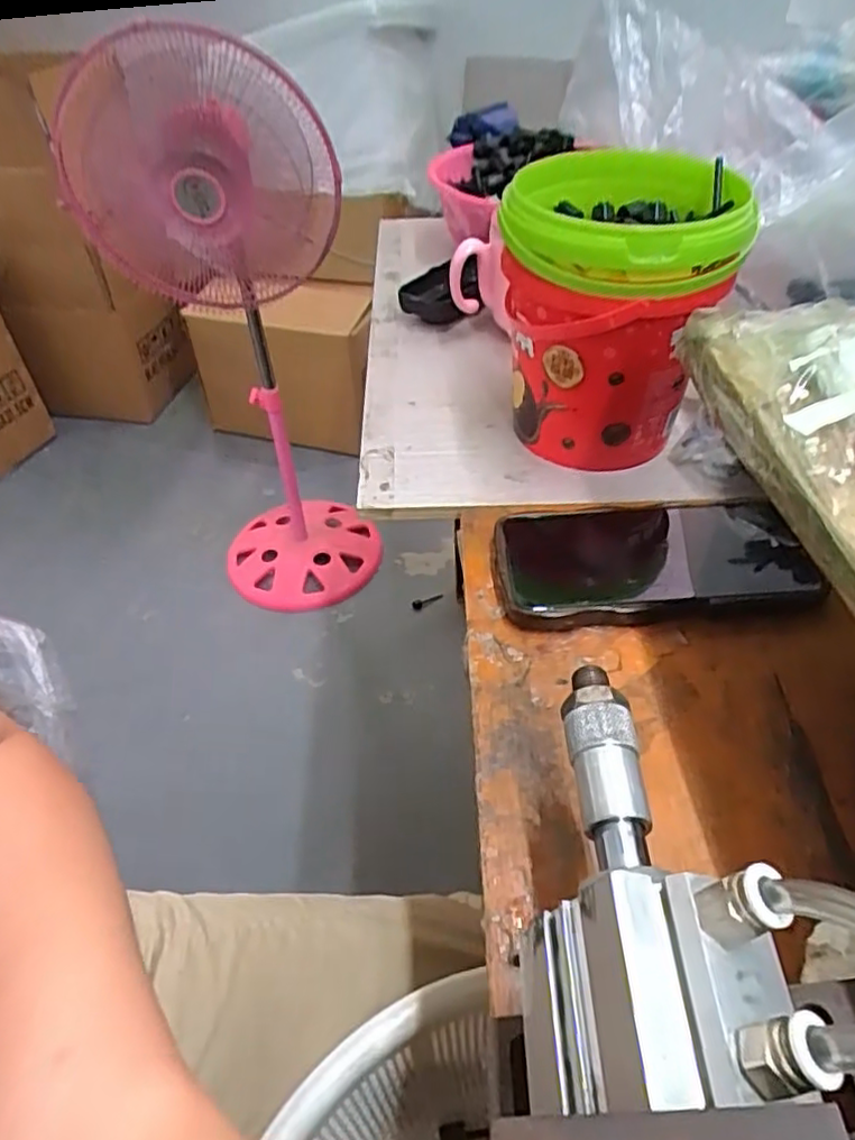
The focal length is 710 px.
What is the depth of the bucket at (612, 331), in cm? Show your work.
Endpoints: (626, 149), (626, 470)
True size ≈ 19.9 cm
Size in the image = 470 - 149 = 321 px
Distance from the camera = focal length * true size / size in the image = 710 * 19.9 / 321 = 44.0 cm
